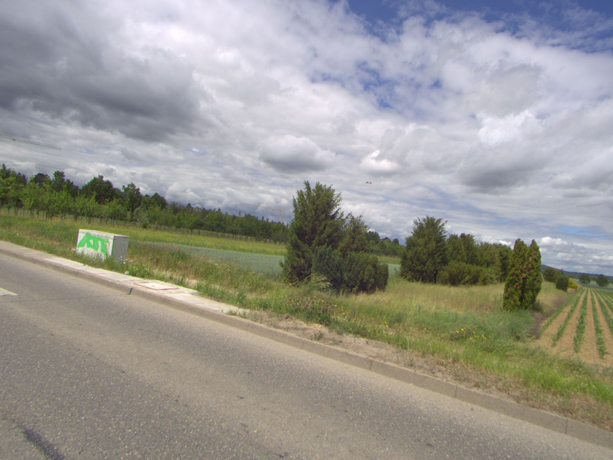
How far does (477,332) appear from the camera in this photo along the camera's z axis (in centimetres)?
1114

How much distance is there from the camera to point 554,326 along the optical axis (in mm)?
20111

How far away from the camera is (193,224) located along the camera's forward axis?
70.5 meters

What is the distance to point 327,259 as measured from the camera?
16.8 metres

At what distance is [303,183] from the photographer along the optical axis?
18.8 m

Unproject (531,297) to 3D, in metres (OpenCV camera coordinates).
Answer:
(12.12, 3.49, 19.58)

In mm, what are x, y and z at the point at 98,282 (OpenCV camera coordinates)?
(-4247, 1035, 7961)

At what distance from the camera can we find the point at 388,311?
13089 millimetres

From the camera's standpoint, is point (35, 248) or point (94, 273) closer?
point (94, 273)

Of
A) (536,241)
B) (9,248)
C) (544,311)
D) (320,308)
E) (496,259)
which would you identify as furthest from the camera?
(496,259)

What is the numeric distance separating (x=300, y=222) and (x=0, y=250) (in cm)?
1123

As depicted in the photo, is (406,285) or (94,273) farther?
(406,285)

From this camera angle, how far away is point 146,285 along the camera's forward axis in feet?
25.6

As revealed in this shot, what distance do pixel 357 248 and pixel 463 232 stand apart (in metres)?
23.9

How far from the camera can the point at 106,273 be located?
8.74m

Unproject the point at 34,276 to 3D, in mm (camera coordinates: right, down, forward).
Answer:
(-5528, 911, 7991)

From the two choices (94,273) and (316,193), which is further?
(316,193)

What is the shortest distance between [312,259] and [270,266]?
5.18m

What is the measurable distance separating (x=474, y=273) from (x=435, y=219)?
844 centimetres

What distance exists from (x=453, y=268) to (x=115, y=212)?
5321 centimetres

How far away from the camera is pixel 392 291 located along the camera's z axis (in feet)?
68.5

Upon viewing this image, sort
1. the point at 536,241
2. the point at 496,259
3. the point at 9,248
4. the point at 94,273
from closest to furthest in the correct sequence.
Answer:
the point at 94,273 → the point at 9,248 → the point at 536,241 → the point at 496,259

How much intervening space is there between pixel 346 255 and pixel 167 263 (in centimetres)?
900
